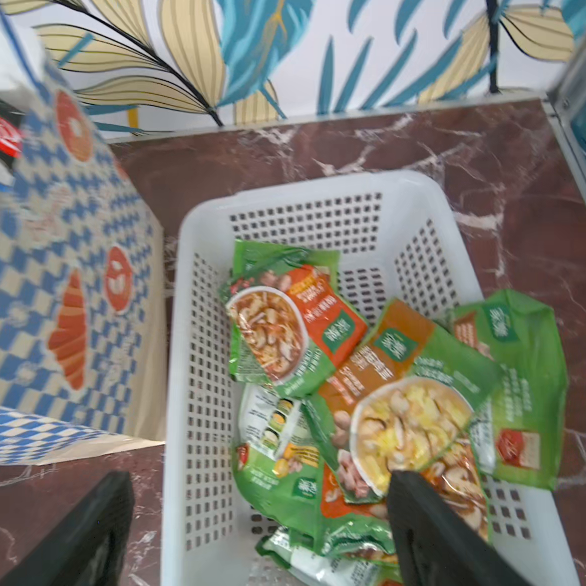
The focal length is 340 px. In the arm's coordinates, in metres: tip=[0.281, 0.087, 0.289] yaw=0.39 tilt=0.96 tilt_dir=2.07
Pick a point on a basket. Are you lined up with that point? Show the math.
Basket: at (180, 364)
Going straight down, the gripper lands at: (299, 489)
Error right in the image ≈ -0.097 m
Error up in the image ≈ 0.090 m
Image right, in the arm's axes = (cos(yaw), sin(yaw)) = (cos(0.39), sin(0.39)) = (0.925, 0.380)
Image up, in the arm's axes = (-sin(yaw), cos(yaw)) = (-0.380, 0.925)
Move = error right · image right + error up · image up = -0.097 · (0.925, 0.380) + 0.090 · (-0.380, 0.925) = (-0.124, 0.046) m
Goal = tip + move = (0.281, 0.087) + (-0.124, 0.046) = (0.157, 0.133) m
Length of the move = √((-0.124)² + 0.046²) = 0.132 m
Lined up (within 0.02 m)? 0.132 ≥ 0.02, so no
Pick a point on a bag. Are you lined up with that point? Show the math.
Bag: at (55, 312)
Going straight down, the gripper lands at: (299, 489)
Error right in the image ≈ -0.137 m
Error up in the image ≈ 0.088 m
Image right, in the arm's axes = (cos(yaw), sin(yaw)) = (cos(0.39), sin(0.39)) = (0.925, 0.380)
Image up, in the arm's axes = (-sin(yaw), cos(yaw)) = (-0.380, 0.925)
Move = error right · image right + error up · image up = -0.137 · (0.925, 0.380) + 0.088 · (-0.380, 0.925) = (-0.160, 0.029) m
Goal = tip + move = (0.281, 0.087) + (-0.160, 0.029) = (0.121, 0.116) m
Length of the move = √((-0.160)² + 0.029²) = 0.163 m
Lined up (within 0.02 m)? 0.163 ≥ 0.02, so no
